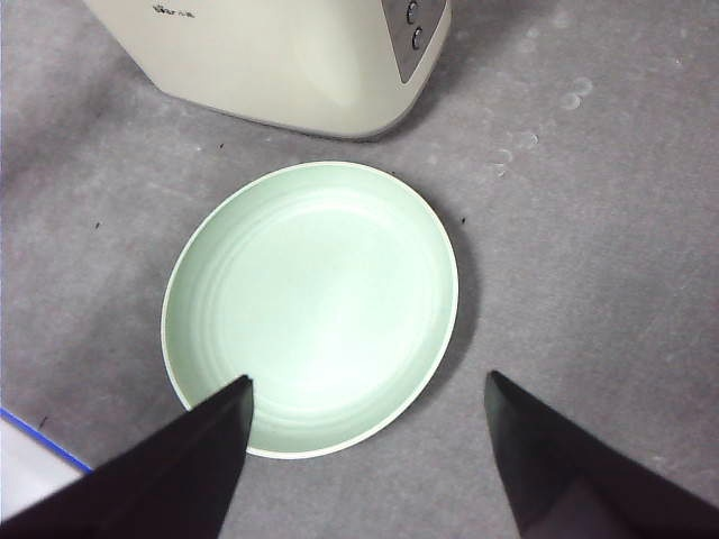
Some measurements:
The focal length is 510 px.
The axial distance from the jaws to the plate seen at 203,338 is 20.2 centimeters.
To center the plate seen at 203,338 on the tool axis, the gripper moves 11.3 centimeters to the left and 9.9 centimeters down.
